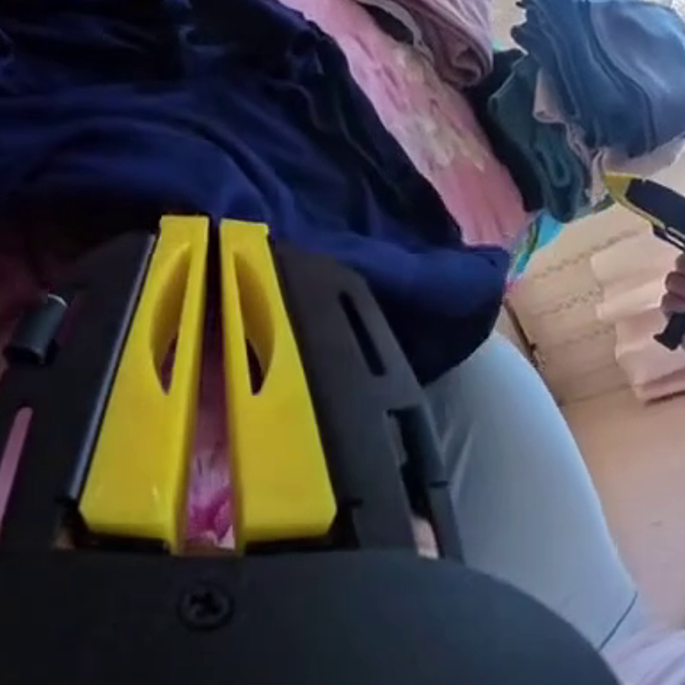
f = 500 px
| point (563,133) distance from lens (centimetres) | 63.7 |
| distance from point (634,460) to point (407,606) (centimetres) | 158.8 |
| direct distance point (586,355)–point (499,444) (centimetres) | 149.3 |
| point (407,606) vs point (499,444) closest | point (407,606) |
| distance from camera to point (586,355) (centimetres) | 176.1 |
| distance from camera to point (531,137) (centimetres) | 66.2 |
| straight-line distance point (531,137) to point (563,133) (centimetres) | 4.7 |
